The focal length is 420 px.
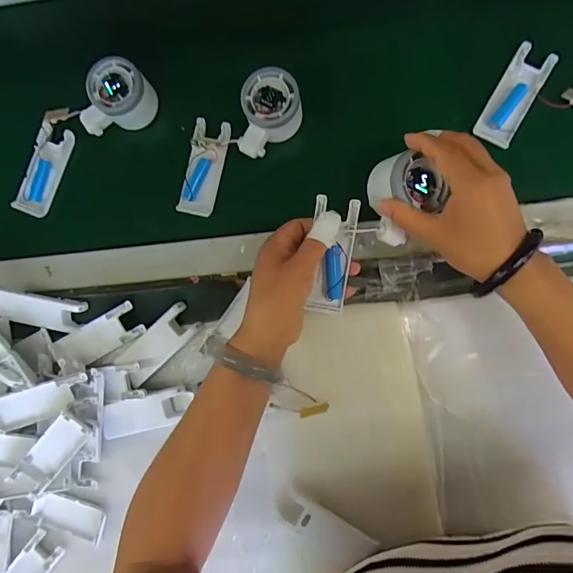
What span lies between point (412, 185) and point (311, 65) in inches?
11.06

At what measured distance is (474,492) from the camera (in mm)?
427

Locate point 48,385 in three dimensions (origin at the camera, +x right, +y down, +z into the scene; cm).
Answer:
(-24.7, 10.3, 43.2)

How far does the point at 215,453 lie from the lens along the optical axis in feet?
1.067

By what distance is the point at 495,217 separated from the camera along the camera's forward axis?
0.303 m

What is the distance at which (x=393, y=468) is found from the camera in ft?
1.459

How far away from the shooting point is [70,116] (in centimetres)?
47.3

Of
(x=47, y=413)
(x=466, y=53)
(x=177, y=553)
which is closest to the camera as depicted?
(x=177, y=553)

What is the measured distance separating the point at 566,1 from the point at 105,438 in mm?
693

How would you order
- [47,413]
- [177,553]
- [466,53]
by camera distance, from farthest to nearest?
[466,53] > [47,413] > [177,553]

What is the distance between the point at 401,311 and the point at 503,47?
327 mm

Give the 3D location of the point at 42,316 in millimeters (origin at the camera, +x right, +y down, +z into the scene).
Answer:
(-271, 34, 461)

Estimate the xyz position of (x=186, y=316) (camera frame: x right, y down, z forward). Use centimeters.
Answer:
(-11.3, 3.4, 46.8)

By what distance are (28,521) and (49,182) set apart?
392mm

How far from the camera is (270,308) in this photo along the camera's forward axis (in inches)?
13.41

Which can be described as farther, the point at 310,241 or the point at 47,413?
the point at 47,413

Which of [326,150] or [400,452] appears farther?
[326,150]

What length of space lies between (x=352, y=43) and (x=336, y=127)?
0.101 meters

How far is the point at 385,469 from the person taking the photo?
44.7 cm

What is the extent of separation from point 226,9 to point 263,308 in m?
0.397

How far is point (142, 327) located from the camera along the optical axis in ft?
1.497

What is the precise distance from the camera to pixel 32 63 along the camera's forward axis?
482mm

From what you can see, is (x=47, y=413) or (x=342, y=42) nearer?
(x=47, y=413)
